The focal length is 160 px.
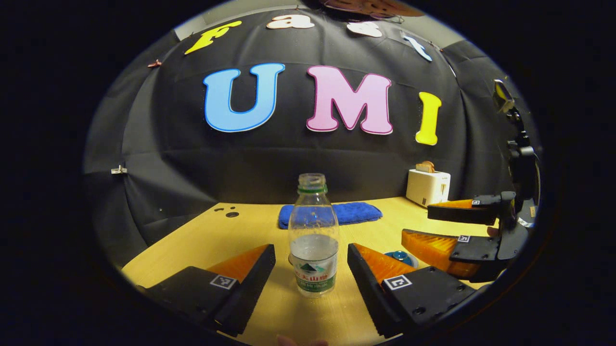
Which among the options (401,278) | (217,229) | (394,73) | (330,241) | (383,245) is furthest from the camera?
(394,73)

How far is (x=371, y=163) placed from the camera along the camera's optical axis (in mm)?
592

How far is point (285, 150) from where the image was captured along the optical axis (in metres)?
0.529

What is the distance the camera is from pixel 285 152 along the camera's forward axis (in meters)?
0.533

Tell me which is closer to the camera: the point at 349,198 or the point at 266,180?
the point at 266,180

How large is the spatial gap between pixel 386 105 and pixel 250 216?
71.0cm

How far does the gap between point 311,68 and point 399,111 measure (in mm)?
402

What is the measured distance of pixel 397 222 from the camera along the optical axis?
0.421m

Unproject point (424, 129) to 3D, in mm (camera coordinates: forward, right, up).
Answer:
(555, 526, 250)

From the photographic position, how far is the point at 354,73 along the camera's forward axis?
46.3cm

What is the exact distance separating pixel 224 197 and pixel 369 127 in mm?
677

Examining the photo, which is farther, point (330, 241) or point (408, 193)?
point (408, 193)

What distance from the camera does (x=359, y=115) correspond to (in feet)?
1.680

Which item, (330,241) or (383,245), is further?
(383,245)

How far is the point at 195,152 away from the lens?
48.3 centimetres

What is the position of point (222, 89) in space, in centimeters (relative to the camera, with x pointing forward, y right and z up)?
(41.6, -33.2, 36.5)

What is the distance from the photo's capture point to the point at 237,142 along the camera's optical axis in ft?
1.630

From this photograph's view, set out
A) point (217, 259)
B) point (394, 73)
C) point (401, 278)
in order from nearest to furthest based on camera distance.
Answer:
point (401, 278)
point (217, 259)
point (394, 73)

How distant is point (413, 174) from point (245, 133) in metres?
0.724

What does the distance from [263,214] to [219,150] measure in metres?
0.315

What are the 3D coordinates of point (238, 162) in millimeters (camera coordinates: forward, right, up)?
(527, -269, 56)

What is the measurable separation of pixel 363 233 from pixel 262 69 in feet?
2.277

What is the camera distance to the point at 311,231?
0.468ft
